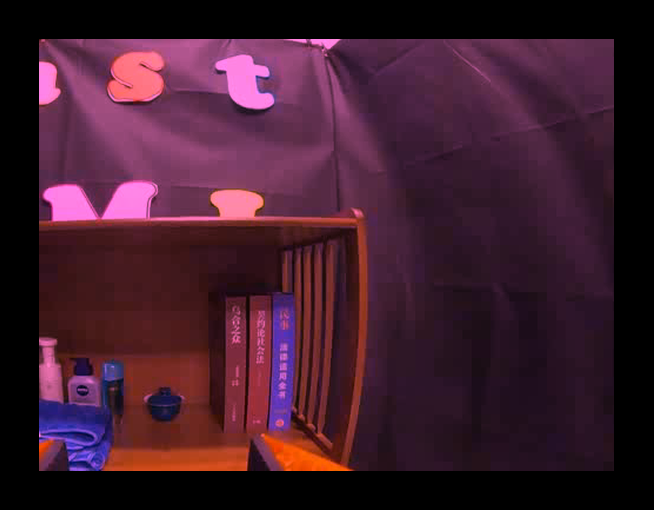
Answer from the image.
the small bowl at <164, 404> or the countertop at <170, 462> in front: The countertop
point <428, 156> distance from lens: 114.1 centimetres
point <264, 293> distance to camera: 64.9 centimetres
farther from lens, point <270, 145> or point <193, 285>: Point <270, 145>
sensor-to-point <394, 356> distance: 117.7 centimetres
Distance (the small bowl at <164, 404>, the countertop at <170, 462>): 15.6 centimetres
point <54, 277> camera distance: 63.4 centimetres
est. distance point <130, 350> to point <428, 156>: 103.1 centimetres
